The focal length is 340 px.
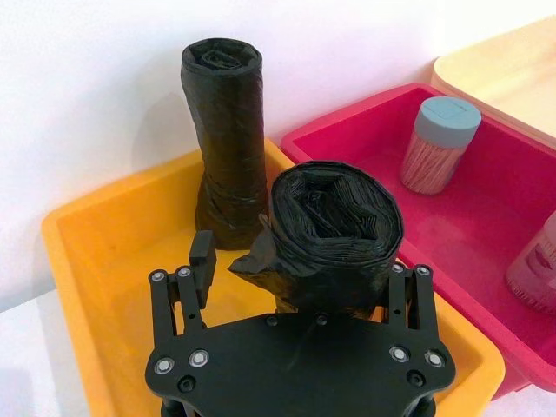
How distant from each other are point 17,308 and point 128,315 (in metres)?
0.086

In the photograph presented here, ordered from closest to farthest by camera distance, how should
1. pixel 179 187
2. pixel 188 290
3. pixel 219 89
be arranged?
pixel 188 290 → pixel 219 89 → pixel 179 187

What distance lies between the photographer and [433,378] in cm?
10.0

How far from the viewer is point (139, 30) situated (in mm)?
198

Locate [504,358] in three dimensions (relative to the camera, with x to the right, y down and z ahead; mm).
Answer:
(111, 73, 166)

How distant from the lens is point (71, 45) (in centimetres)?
18.6

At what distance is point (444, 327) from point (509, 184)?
0.684ft

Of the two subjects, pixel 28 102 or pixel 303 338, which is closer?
pixel 303 338

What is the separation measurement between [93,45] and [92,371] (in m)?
0.176

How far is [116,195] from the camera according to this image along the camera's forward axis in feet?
0.813

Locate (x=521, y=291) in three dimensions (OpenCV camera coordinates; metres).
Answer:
(0.186, 0.062, 0.257)

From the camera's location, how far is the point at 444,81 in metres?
0.347

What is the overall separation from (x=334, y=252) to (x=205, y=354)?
5.2 centimetres

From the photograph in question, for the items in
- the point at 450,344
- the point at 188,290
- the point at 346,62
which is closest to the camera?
the point at 188,290

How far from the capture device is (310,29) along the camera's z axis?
266 mm

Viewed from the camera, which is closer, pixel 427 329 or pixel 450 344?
pixel 427 329

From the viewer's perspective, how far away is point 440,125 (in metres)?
0.285

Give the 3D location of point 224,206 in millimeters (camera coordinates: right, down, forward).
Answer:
(-39, -2, 252)

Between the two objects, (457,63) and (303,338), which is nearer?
(303,338)

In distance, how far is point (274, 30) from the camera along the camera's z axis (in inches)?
9.75

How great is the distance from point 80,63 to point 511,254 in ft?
1.155

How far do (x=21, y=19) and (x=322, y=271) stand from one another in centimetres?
19.3

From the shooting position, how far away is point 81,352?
17.6 cm
